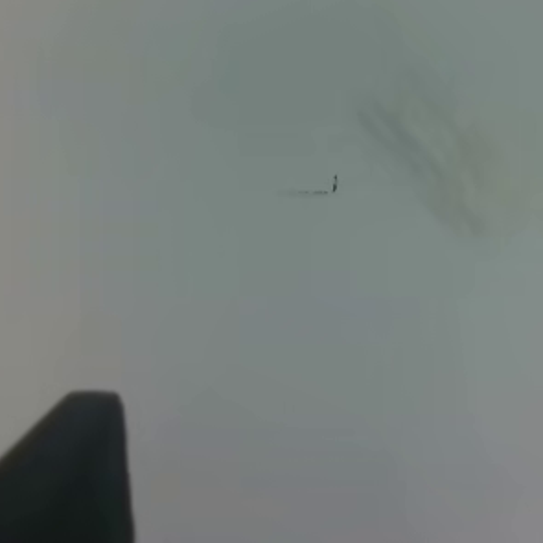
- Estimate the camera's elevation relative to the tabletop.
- 33.4 cm
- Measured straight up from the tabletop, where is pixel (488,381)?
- 0.0 cm
